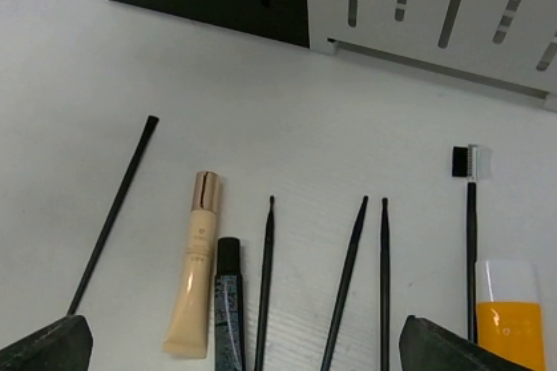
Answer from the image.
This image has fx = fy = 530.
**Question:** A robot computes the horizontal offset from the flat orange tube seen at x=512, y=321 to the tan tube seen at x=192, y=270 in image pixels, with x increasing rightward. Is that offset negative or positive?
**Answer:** Negative.

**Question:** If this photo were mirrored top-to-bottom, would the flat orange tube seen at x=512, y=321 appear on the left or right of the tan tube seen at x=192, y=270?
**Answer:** Right.

